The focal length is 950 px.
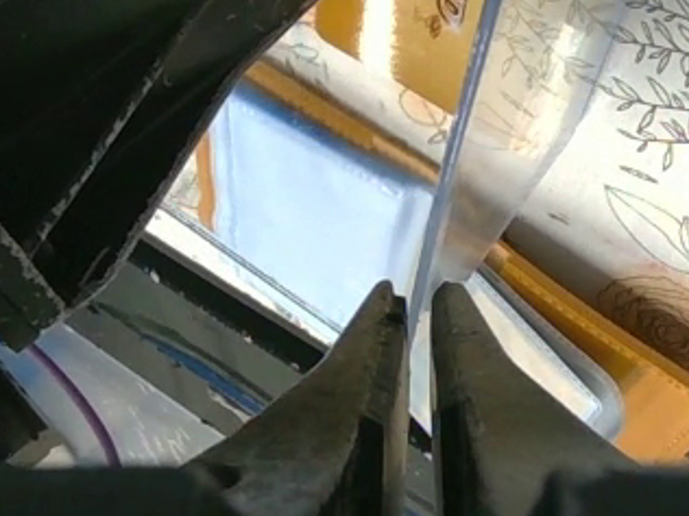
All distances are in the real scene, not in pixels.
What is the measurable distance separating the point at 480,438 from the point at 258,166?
18.0cm

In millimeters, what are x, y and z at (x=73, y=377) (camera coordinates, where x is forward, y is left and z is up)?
(602, 165, -72)

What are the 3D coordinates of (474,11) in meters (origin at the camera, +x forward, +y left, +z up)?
(0.159, -0.023, 0.043)

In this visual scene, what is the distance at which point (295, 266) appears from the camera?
0.957 feet

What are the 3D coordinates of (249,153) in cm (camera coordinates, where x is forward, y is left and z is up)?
(25.4, 2.5, 2.8)

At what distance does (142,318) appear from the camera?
17.50 inches

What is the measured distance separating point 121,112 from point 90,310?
348 millimetres

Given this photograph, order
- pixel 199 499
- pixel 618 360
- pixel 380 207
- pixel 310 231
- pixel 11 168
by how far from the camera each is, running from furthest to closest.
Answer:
pixel 310 231
pixel 380 207
pixel 618 360
pixel 11 168
pixel 199 499

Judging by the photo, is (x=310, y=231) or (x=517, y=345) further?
(x=310, y=231)

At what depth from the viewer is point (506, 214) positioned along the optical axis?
0.211 metres

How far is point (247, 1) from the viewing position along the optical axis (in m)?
0.150

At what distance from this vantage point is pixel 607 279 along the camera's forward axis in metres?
0.212

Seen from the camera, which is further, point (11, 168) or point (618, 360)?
point (618, 360)

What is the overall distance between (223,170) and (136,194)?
0.114 metres

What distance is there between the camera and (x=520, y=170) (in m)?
0.193

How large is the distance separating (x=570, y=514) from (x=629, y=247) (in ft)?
0.552

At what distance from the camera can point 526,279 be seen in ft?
0.695

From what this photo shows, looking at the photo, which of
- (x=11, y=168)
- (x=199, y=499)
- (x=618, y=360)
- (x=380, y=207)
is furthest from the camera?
(x=380, y=207)

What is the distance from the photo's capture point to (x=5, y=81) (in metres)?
0.123

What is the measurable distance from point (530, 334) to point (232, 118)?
3.71 inches

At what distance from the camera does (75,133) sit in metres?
0.136

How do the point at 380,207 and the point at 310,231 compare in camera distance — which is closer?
the point at 380,207

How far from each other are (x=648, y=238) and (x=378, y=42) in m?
0.070
